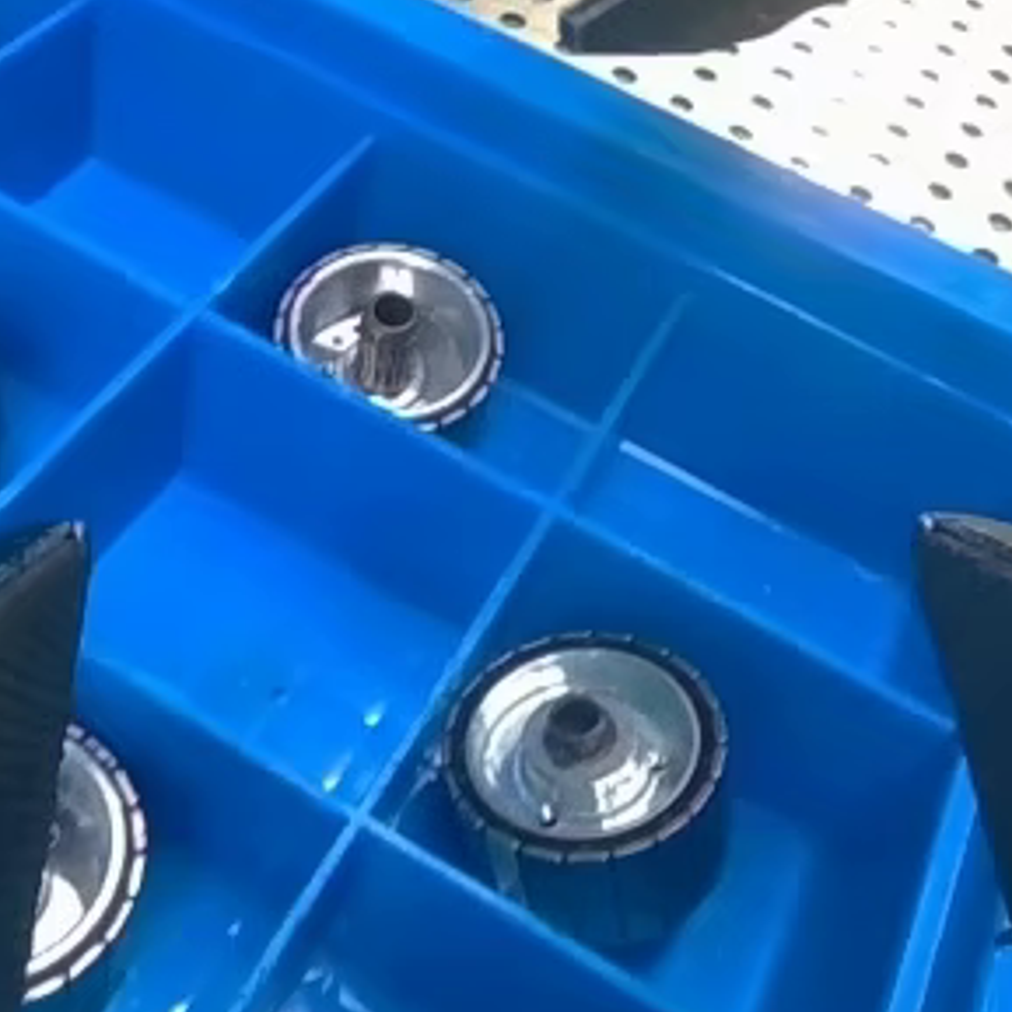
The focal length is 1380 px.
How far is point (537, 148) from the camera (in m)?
0.206
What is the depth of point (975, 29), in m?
0.393
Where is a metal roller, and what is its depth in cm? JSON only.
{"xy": [579, 740], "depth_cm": 16.7}
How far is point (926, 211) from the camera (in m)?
0.330
